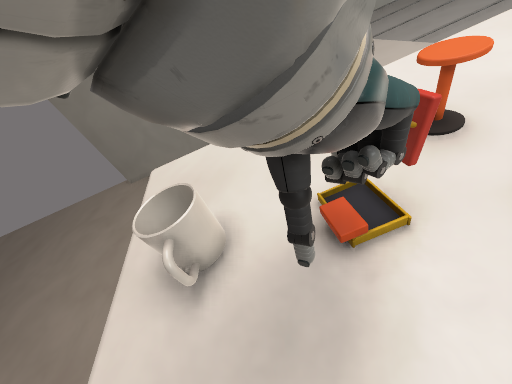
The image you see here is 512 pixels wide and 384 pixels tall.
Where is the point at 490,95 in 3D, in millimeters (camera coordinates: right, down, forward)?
(393, -162, 352)

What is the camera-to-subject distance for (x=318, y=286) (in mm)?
231

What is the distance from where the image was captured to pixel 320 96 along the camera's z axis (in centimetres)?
4.7

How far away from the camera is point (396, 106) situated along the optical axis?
0.286 feet

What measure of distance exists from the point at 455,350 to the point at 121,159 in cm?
274.1

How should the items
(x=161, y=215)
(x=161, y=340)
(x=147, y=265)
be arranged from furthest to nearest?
(x=147, y=265) > (x=161, y=215) > (x=161, y=340)

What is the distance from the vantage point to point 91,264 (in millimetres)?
1682

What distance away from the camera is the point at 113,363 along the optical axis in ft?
0.81

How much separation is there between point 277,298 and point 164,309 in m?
0.15

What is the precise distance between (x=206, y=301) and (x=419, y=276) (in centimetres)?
23.6

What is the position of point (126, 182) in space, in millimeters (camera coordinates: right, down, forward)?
(-1592, -117, 2579)

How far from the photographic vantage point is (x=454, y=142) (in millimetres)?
308

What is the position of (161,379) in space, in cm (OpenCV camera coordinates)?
(-9.9, 19.6, 21.9)

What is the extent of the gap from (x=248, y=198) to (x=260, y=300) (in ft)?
0.57

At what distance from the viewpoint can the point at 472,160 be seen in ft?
0.91

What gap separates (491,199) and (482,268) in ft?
0.30

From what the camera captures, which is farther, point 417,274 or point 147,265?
point 147,265

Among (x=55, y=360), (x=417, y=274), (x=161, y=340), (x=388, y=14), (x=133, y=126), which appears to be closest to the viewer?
(x=417, y=274)

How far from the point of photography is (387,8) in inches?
59.18

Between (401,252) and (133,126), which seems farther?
(133,126)

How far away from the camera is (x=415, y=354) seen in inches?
6.70

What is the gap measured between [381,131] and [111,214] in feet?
8.37

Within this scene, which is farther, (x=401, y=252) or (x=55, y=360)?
(x=55, y=360)
